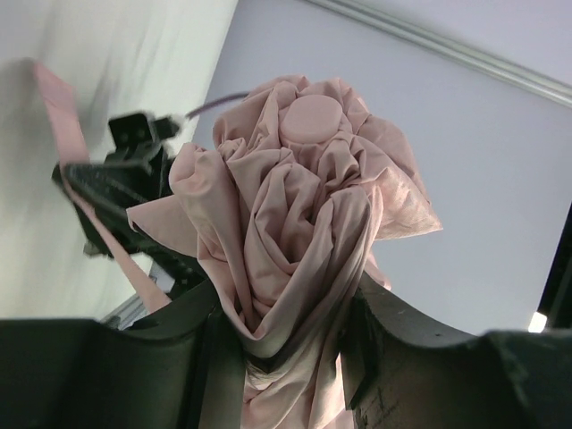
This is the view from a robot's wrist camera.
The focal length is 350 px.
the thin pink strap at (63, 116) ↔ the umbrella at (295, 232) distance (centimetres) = 27.8
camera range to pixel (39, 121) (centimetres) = 27.2
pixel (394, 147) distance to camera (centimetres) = 10.4
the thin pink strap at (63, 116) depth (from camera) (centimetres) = 28.0
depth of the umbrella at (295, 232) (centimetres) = 8.9
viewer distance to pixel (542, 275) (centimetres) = 87.0
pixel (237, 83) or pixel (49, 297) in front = pixel (49, 297)
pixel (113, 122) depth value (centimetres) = 34.3
